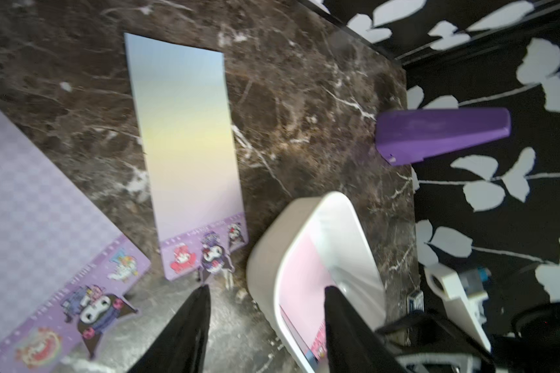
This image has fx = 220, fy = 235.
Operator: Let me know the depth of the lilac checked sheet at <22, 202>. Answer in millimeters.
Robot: 146 mm.
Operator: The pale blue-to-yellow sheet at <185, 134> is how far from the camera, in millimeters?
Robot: 218 mm.
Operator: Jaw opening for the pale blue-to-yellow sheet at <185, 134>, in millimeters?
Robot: 93 mm.
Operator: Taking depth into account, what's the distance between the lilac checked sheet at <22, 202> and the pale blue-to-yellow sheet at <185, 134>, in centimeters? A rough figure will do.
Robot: 12 cm.
